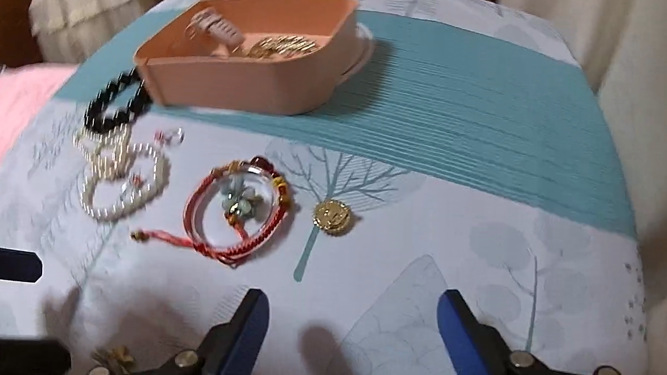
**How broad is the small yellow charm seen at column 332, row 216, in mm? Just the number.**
21

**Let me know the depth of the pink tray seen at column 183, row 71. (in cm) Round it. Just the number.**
20

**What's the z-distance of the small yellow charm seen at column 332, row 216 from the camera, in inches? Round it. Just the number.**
7

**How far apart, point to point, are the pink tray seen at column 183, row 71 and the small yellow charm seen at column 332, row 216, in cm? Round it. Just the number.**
16

